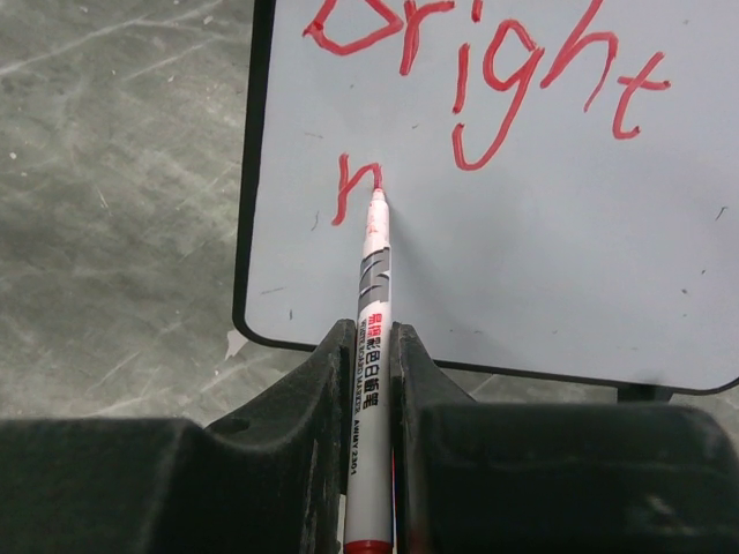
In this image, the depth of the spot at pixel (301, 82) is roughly 6.3 in.
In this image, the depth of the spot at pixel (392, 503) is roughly 4.4 in.
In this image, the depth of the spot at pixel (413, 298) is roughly 9.1 in.
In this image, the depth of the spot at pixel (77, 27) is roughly 11.2 in.
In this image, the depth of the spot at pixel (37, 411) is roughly 9.8 in.
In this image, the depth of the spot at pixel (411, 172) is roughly 7.3 in.
